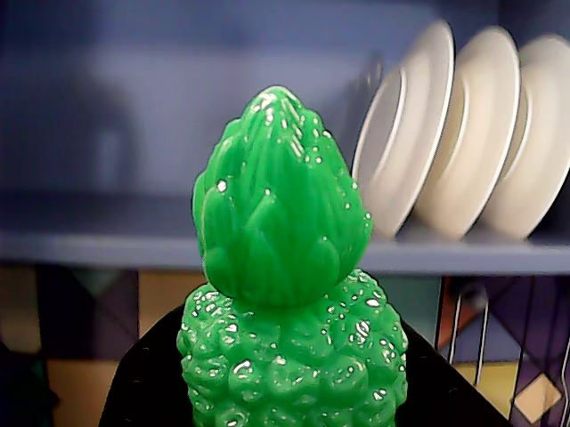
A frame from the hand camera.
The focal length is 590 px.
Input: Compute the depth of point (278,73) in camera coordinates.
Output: 44.6 centimetres
